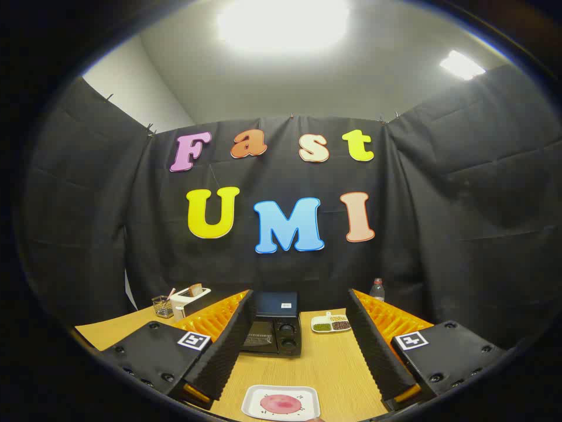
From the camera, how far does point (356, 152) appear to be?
111.8cm

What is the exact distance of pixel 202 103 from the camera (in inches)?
92.07

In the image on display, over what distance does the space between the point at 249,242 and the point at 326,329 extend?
0.60m

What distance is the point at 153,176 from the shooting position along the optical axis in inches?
44.35

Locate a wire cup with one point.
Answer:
(162, 306)

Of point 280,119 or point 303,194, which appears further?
point 280,119

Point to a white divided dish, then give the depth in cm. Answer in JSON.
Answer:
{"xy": [327, 322], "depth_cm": 59.9}

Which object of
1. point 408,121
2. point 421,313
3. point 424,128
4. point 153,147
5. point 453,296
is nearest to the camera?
point 453,296

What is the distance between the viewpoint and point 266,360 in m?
0.39

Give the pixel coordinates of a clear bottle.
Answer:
(376,289)

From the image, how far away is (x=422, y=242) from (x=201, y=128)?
166.5 cm

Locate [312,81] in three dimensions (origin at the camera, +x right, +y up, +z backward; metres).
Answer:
(0.330, 1.950, -1.928)

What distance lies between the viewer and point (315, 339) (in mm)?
500

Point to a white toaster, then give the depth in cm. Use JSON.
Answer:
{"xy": [188, 299], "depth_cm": 58.3}

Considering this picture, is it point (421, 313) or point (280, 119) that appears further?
point (280, 119)

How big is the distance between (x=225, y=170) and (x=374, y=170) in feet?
3.00

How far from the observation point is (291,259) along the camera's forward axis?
3.042ft

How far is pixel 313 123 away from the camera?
3.960 feet

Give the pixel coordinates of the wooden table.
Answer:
[329,367]

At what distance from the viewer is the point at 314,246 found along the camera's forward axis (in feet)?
3.08

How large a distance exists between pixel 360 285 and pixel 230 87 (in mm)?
2972

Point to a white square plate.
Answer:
(280, 403)

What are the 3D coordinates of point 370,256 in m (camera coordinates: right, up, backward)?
(0.467, -0.275, -0.908)
